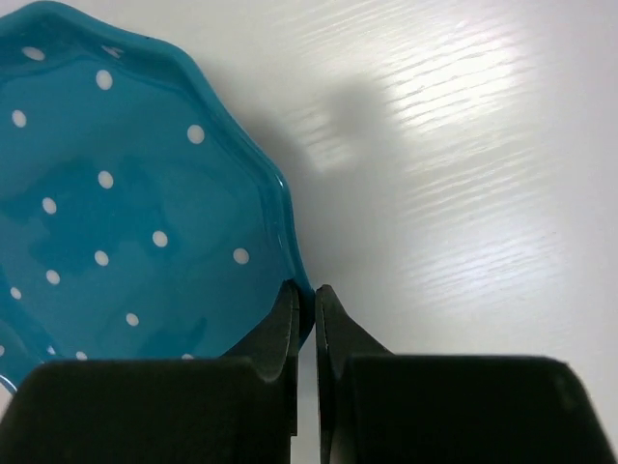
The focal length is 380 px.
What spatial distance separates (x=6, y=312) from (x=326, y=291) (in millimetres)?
178

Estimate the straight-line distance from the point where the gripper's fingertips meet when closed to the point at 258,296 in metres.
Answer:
0.03

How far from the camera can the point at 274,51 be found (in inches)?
6.22

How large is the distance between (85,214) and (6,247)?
5.5cm

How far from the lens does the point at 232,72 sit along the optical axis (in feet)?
0.53

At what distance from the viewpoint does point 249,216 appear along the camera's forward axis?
0.16 meters

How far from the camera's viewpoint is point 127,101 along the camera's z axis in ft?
0.51

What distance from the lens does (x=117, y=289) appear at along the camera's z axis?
0.18 metres

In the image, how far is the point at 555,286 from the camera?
172mm

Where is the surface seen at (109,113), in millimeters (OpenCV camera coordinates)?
(-87, -52, 158)

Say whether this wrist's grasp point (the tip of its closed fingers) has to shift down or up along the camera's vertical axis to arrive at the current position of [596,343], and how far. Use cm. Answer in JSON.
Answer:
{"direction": "down", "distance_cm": 2.9}

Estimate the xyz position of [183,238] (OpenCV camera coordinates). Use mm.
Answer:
(-59, 1, 169)

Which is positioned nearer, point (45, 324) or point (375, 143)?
point (375, 143)

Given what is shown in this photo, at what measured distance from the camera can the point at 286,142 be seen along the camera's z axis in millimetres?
168

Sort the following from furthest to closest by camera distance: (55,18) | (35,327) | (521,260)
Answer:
(35,327) > (521,260) > (55,18)

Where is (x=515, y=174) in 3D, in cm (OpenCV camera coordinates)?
(8.5, -2.7, 16.1)

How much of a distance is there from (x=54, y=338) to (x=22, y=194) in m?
0.08

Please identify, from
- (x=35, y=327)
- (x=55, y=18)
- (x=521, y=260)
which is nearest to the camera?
(x=55, y=18)

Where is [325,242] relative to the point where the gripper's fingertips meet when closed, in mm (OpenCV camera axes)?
(7, -19, 29)

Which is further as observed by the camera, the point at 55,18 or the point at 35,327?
the point at 35,327

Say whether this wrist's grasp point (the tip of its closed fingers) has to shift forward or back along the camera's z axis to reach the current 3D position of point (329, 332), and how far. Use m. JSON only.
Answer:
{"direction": "back", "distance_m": 0.055}

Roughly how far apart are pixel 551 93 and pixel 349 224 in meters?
0.10

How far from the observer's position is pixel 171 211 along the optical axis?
0.544 feet

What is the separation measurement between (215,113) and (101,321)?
0.12 metres

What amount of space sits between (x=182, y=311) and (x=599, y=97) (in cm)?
20.1

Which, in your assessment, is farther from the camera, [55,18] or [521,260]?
[521,260]

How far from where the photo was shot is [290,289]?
0.435 ft
